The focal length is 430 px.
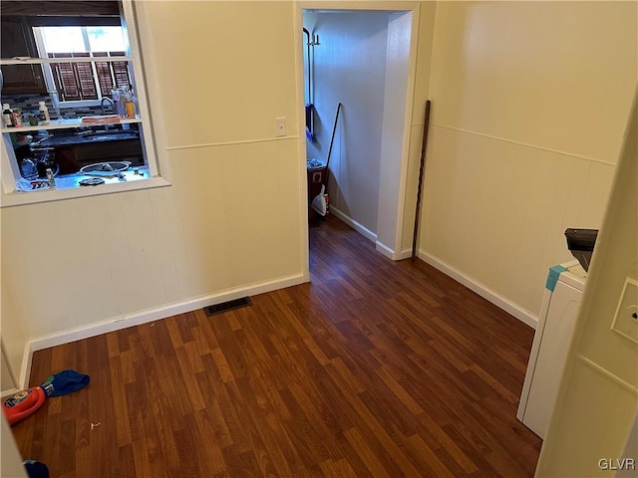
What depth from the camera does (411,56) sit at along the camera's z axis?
302 cm

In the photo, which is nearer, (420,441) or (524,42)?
(420,441)

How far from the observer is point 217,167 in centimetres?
270

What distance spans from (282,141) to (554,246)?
5.84 ft

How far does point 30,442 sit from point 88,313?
0.85 metres

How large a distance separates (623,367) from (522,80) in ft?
6.68

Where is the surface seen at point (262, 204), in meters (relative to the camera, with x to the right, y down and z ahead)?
(-0.38, -0.24, 2.94)

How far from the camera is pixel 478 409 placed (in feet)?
6.97

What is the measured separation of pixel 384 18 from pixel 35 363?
327 centimetres

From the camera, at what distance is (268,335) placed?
2.71 metres

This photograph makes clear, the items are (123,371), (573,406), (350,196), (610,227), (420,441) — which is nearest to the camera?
(610,227)

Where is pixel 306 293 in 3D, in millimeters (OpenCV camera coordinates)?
(-92, 400, 3170)

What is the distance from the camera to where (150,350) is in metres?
2.58

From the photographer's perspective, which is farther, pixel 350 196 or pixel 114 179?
pixel 350 196

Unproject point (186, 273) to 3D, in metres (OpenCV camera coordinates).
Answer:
(-0.88, 0.23, 2.87)

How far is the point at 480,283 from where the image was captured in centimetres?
309

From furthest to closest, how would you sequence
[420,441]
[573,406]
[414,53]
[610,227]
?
1. [414,53]
2. [420,441]
3. [573,406]
4. [610,227]

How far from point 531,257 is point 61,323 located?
2901 millimetres

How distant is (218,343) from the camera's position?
8.66 ft

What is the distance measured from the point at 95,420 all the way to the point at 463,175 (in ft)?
8.75

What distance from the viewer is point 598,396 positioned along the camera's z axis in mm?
960

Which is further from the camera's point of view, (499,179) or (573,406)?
(499,179)

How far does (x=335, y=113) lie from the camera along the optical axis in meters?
4.25
